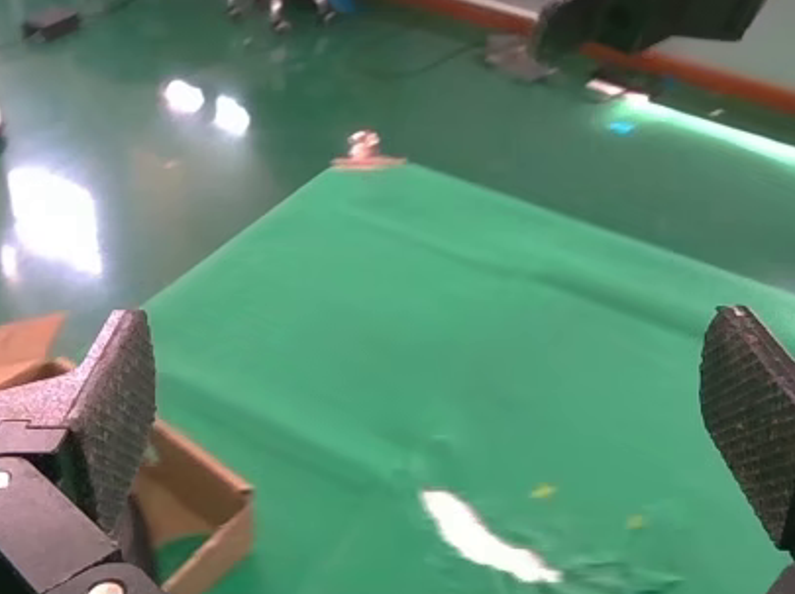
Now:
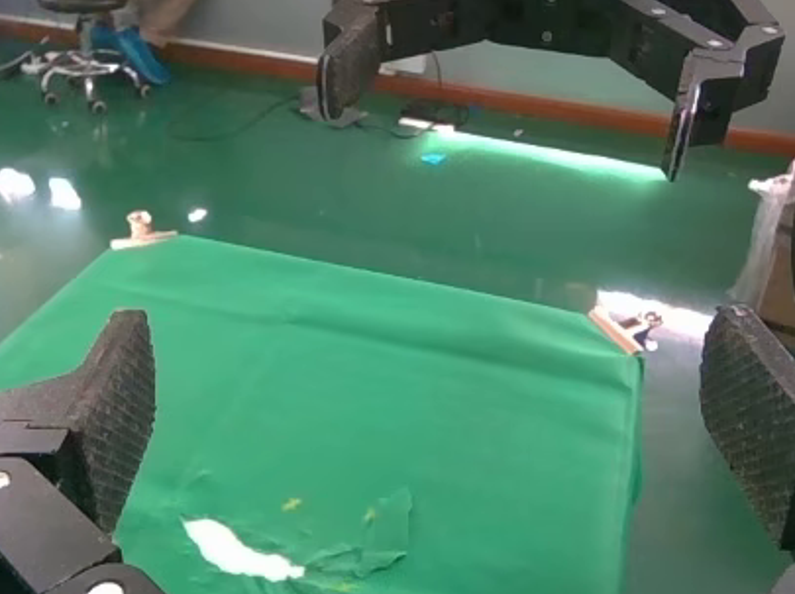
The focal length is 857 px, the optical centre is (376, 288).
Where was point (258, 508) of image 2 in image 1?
[504, 490]
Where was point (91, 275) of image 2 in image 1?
[311, 192]
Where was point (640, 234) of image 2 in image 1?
out of view
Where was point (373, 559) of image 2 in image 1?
[643, 579]
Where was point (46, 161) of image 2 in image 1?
[218, 78]
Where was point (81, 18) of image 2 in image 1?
out of view
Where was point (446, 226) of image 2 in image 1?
[629, 201]
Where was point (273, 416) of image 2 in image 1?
[519, 384]
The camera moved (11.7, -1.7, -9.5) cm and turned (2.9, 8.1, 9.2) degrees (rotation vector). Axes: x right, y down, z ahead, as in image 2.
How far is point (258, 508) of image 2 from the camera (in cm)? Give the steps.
Same point in image 1: (504, 490)
Lens distortion: small
Without the rotation = (504, 490) rotated by (-2.9, -8.1, -9.2) degrees = (417, 520)
Shift in x = 417 - 258 = 159 px
Pixels from centre = 417 - 376 = 41 px
Depth = (focal length · move right - pixels from centre · move ahead) / shift = (857 · 11.7 - 41 · (-9.5)) / 159 = (10026.9 - (-389.5)) / 159 = 10416.4 / 159 = 65.5 cm
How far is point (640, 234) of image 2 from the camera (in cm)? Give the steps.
Same point in image 1: out of view, so can't triangulate
Estimated depth ≈ 260.5 cm
